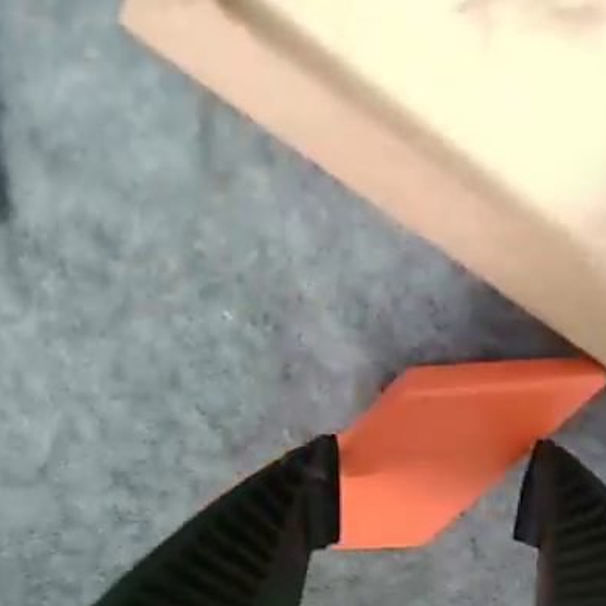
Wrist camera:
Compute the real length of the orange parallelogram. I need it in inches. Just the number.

1.9

